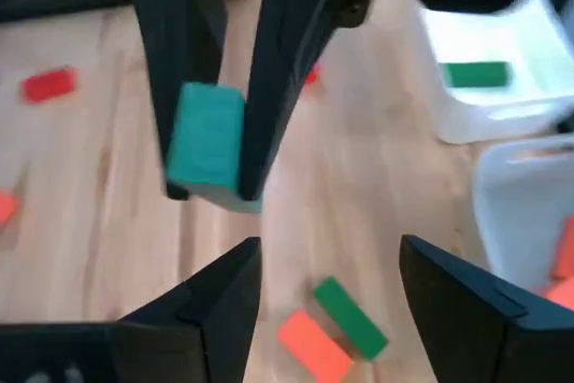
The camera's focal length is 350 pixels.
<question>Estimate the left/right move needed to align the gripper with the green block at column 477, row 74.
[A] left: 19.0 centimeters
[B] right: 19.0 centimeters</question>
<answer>B</answer>
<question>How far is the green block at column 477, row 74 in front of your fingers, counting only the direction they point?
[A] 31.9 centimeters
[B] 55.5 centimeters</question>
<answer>A</answer>
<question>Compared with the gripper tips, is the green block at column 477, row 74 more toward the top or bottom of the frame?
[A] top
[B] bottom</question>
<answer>A</answer>
